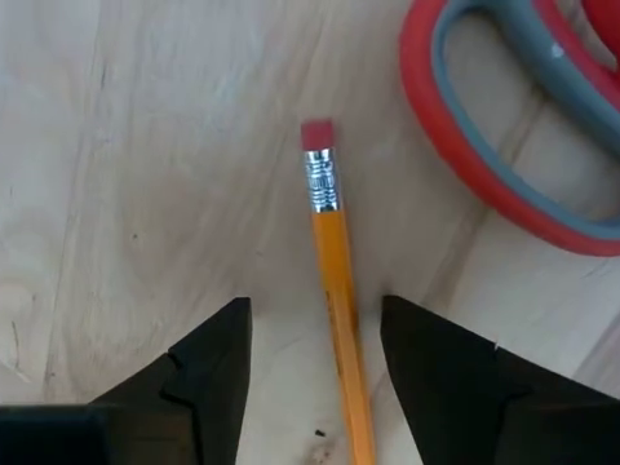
(1) quick one: wrist camera frame, up or down for the fingers to point at the orange pencil at (318, 129)
Solution: Move up in the image.
(2) What's the range from the camera to the orange pencil at (318, 129)?
Solution: It's roughly 9.1 cm from the lens.
